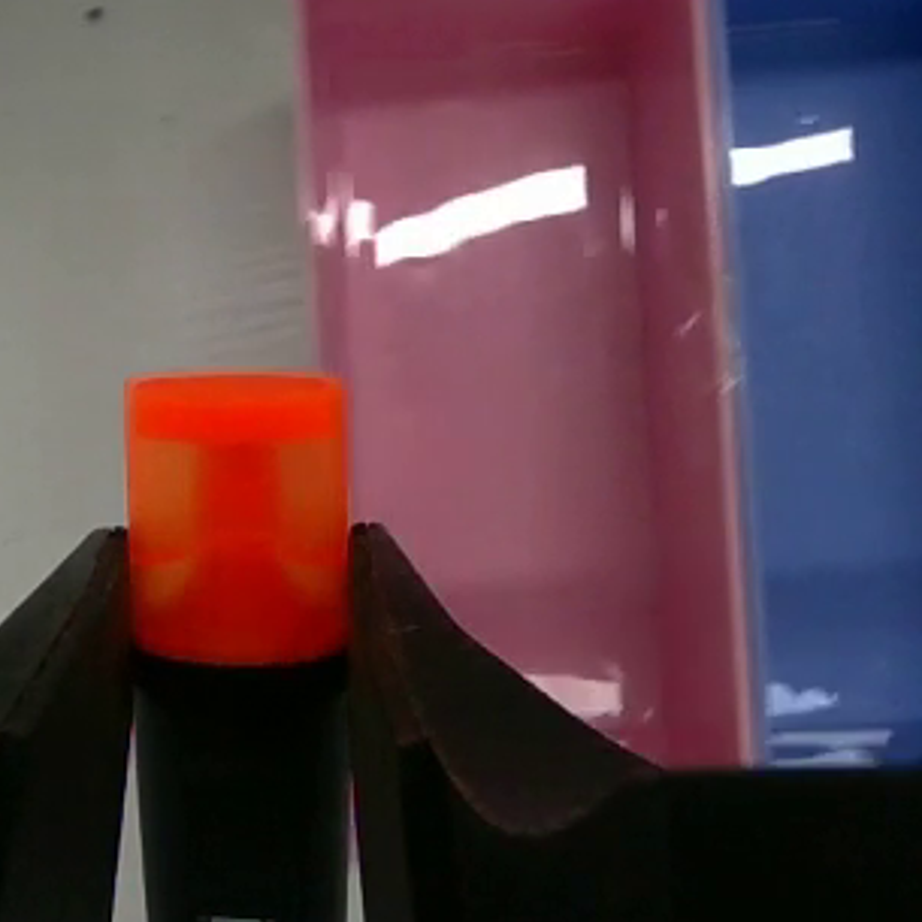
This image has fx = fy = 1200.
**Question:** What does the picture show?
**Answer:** A dark gripper holds a black object with a bright orange end over a pale surface, beside a pink bin and a blue bin.

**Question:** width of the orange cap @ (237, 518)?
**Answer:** That'd be about 2.5 cm.

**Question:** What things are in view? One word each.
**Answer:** Gripper, cap, bins, table

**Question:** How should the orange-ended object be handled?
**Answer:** Grip its sides gently and firmly.

